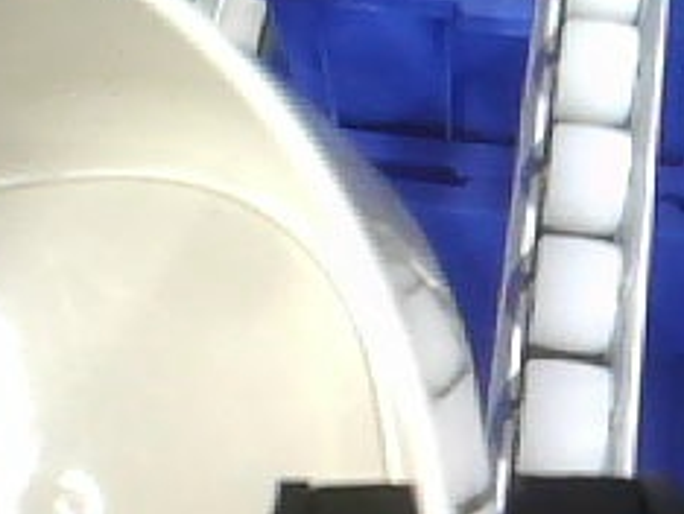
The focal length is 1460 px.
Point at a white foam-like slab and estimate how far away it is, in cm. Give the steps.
Position in the image: (568, 398)
Endpoints: (523, 414), (610, 422)
Span in the image = sqrt((610 - 523)^2 + (422 - 414)^2) = 87 px
Actual span: about 2.2 cm
Distance from the camera = focal length * actual span / span in the image = 1460 * 2.2 / 87 = 36.9 cm
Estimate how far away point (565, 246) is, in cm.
38.6
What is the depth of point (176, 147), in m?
0.17
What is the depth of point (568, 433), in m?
0.36
